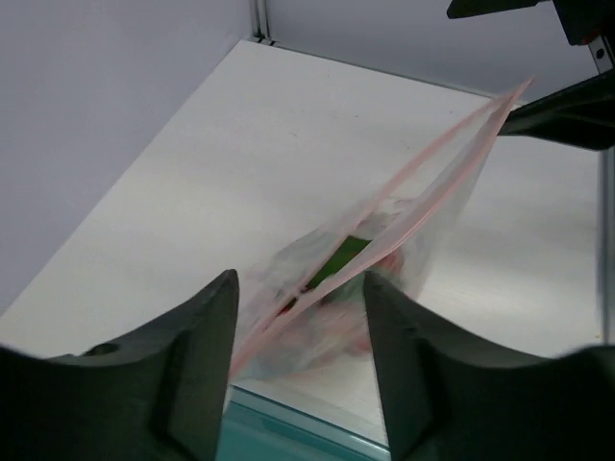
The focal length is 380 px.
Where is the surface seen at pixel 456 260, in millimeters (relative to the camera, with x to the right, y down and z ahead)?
(201, 37, 509)

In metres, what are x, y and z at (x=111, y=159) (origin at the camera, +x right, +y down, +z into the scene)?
(-0.300, -0.113, 0.566)

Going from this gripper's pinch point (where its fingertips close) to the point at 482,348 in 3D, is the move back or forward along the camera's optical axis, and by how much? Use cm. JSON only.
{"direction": "back", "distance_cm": 7.3}

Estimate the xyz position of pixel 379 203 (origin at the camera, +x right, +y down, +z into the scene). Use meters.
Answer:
(0.104, -0.046, 0.556)

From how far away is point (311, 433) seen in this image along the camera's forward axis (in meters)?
0.34

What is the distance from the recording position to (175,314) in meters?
0.10

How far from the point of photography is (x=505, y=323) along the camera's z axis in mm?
463

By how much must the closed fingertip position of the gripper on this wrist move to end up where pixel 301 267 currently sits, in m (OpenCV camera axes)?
(-0.008, 0.026, 0.357)

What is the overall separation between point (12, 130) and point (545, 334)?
669 mm

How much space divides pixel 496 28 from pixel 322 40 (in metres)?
0.34

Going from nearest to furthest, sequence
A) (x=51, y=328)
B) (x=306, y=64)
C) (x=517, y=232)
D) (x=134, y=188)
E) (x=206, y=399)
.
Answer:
(x=206, y=399), (x=51, y=328), (x=517, y=232), (x=134, y=188), (x=306, y=64)

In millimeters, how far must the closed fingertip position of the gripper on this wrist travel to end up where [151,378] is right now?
89

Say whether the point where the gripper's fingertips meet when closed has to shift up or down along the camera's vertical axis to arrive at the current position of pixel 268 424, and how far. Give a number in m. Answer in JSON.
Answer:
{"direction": "down", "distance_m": 0.161}

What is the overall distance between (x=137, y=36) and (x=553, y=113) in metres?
0.55

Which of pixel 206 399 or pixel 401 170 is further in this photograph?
pixel 401 170

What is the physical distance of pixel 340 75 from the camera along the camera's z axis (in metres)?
0.72

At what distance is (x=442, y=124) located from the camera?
25.50 inches

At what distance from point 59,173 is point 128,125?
133 mm

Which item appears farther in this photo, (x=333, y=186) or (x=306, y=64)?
(x=306, y=64)

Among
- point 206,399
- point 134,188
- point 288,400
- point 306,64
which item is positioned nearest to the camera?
point 206,399

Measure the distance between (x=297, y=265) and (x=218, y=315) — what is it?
0.40 metres

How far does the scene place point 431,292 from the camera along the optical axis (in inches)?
19.12

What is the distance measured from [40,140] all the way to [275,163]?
313 millimetres

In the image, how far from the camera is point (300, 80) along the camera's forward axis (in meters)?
0.72

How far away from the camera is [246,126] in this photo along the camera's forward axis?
0.65m

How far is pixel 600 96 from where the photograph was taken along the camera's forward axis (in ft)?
0.63

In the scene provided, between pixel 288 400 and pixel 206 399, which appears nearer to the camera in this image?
pixel 206 399
